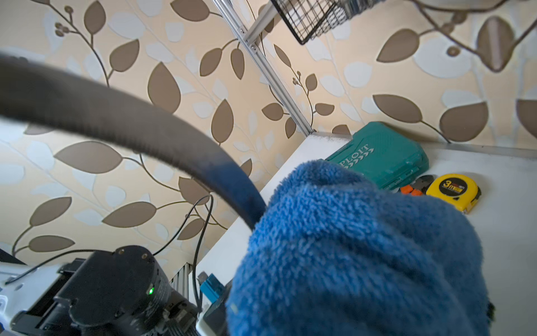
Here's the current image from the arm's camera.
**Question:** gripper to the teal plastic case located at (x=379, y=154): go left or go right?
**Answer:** right

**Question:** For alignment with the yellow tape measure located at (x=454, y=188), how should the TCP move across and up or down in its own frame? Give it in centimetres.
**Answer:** 29.2 centimetres to the right; 8.1 centimetres down

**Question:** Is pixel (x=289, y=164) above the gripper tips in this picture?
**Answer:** yes

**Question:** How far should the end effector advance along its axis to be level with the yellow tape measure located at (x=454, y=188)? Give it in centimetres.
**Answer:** roughly 19.7 centimetres

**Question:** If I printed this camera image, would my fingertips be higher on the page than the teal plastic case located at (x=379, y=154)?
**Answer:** no

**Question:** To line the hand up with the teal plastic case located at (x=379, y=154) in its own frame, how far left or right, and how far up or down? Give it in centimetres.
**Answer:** 23.1 centimetres to the right; 7.9 centimetres down

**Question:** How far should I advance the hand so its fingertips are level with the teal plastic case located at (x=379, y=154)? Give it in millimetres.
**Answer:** roughly 318 millimetres

